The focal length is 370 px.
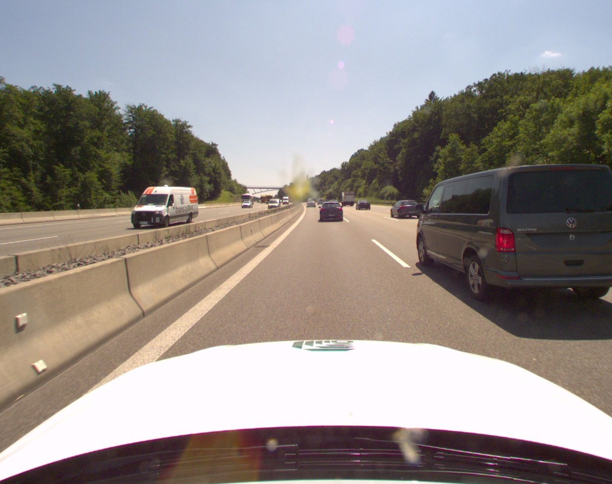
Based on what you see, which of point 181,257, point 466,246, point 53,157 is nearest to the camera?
point 466,246

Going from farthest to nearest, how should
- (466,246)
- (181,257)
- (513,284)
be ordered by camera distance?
1. (181,257)
2. (466,246)
3. (513,284)

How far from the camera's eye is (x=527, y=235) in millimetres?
4111

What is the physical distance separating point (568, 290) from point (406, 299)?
2411mm

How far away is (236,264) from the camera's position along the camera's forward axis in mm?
9426

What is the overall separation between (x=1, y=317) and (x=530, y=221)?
5.01 m

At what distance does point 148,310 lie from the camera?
5375mm

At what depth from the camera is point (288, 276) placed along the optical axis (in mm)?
7724

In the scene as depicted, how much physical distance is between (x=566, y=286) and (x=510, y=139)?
176ft

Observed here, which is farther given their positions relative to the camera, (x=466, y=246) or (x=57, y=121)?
(x=57, y=121)

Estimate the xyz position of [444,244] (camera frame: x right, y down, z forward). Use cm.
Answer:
(257, 4, 688)

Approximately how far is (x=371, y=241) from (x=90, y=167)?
272 ft

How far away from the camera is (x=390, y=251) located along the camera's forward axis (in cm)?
1105

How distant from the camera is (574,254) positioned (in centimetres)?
368

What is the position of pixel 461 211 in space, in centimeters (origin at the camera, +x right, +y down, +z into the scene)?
(251, -50, 592)

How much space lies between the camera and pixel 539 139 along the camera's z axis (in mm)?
41039

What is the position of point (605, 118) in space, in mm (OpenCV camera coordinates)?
(22252, -8999, 26206)

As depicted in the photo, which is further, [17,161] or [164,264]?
[17,161]

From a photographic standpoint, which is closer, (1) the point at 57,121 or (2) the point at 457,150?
(2) the point at 457,150

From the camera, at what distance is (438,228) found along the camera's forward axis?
24.0 feet

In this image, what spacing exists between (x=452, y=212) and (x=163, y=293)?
5215 mm

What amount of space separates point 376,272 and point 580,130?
33.3 metres

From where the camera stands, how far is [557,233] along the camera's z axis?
367 cm
